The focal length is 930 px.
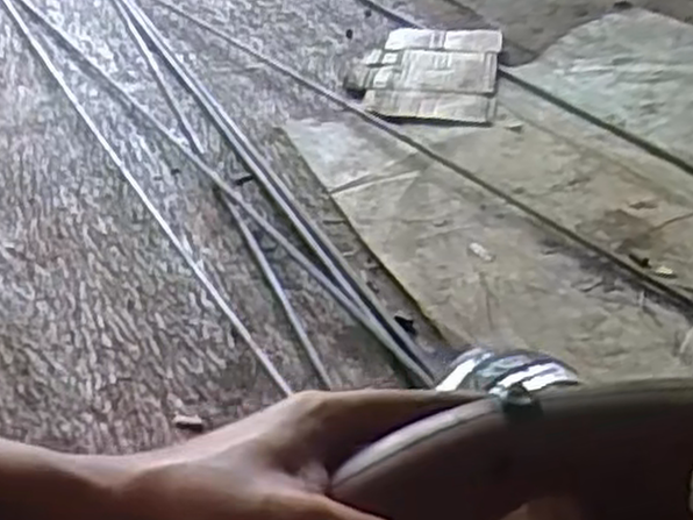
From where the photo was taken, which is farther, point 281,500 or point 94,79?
point 94,79

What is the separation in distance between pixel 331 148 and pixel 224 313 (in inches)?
18.05

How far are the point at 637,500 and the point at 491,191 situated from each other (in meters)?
1.036

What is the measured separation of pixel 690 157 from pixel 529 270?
1.401 feet

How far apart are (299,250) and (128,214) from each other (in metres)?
0.258

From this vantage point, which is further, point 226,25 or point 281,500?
point 226,25

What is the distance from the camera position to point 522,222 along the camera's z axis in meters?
1.300

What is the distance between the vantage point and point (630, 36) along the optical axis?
5.798 feet

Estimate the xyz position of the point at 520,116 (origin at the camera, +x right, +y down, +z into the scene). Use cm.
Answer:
(29.8, -24.5, 158.9)

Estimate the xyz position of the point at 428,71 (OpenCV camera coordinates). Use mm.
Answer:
(153, -352, 1735)

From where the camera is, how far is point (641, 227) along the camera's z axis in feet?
4.185

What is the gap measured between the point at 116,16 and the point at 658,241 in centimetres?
132.4

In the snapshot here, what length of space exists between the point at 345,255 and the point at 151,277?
25.5 centimetres

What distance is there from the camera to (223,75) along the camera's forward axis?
1.771m

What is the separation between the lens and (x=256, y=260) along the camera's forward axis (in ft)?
4.065

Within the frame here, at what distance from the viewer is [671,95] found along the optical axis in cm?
159.7

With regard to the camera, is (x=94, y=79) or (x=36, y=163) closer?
(x=36, y=163)

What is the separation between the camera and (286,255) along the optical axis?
1242 mm

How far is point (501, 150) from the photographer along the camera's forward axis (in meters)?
1.482

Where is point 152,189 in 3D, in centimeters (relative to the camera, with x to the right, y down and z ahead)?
(-29.2, -10.7, 140.8)

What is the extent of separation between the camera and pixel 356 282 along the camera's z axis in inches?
46.64

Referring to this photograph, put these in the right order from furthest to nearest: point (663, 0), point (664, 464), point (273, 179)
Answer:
1. point (663, 0)
2. point (273, 179)
3. point (664, 464)

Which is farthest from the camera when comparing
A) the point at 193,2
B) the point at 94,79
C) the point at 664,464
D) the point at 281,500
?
the point at 193,2
